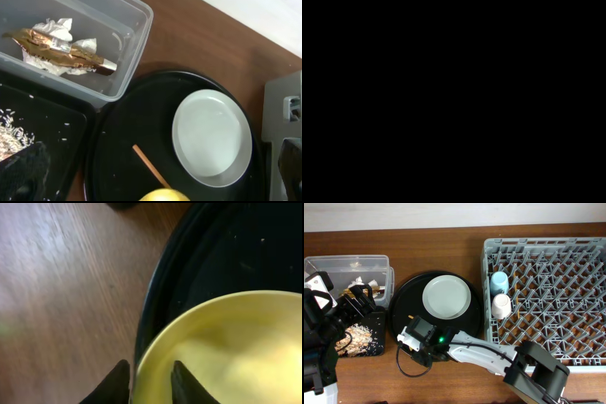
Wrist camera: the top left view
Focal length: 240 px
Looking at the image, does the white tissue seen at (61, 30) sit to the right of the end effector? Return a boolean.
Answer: false
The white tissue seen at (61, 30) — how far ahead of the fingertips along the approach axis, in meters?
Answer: 0.300 meters or so.
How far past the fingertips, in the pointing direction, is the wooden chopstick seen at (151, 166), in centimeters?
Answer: 23.1 centimeters more.
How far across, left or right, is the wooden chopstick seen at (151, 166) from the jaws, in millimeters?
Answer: For the wooden chopstick seen at (151, 166): 28 millimeters to the left.
